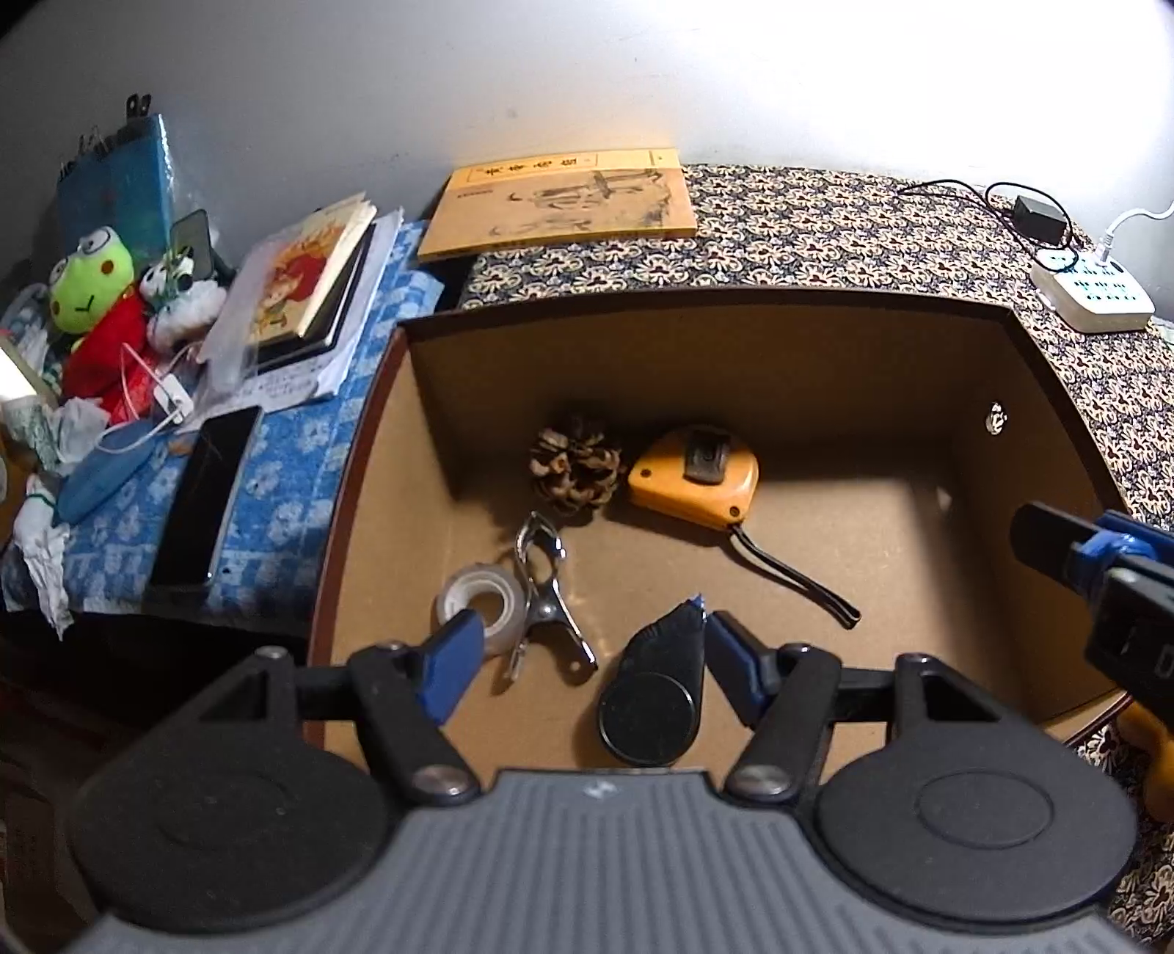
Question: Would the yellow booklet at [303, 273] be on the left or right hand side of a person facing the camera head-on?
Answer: Right

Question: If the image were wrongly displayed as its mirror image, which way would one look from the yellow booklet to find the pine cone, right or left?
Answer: Left

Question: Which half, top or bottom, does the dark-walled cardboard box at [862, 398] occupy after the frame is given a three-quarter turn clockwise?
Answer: Top

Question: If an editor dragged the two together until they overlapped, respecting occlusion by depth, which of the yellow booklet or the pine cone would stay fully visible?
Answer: The pine cone

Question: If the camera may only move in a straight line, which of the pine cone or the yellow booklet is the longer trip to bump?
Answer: The yellow booklet

